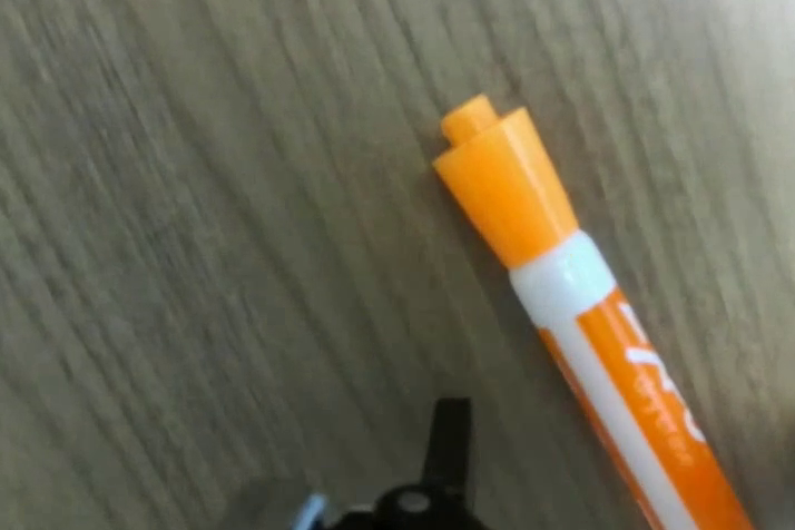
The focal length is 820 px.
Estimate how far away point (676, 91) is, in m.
0.151
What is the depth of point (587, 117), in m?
0.154
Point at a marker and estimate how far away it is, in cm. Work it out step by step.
Location: (628, 396)
Endpoints: (571, 389), (652, 344)
Size in the image = sqrt((652 - 571)**2 + (389 - 344)**2) = 93 px
Actual size ~ 1.8 cm
Distance = focal length * actual size / size in the image = 820 * 1.8 / 93 = 15.9 cm
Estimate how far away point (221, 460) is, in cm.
18.1
